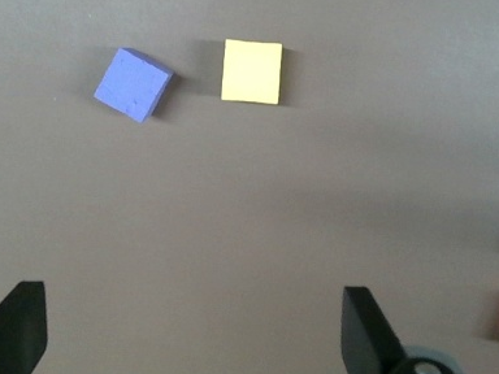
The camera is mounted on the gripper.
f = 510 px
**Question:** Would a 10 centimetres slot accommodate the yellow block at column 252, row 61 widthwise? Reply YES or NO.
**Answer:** YES

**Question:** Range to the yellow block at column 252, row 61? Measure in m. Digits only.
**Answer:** 0.529

